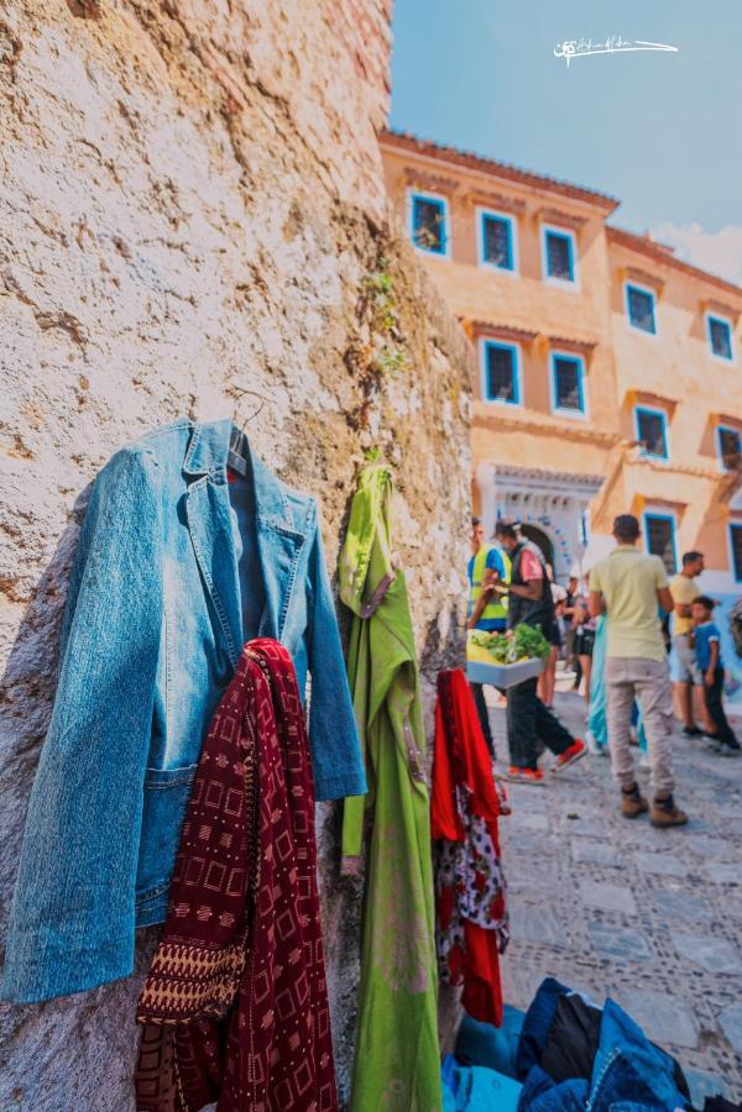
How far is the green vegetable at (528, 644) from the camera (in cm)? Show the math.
Endpoints: (512, 643), (550, 643)
Physical span ≈ 27.3 cm
Apparent span = 550 - 512 = 38 px
Focal length ≈ 610 px
Distance = focal length · physical span / apparent span = 610 · 27.3 / 38 = 438.2 cm
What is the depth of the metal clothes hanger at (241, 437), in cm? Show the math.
Endpoints: (247, 388), (242, 477)
Physical span ≈ 20.9 cm
Apparent span = √((247 - 242)² + (477 - 388)²) = 89 px
Distance = focal length · physical span / apparent span = 610 · 20.9 / 89 = 143.2 cm
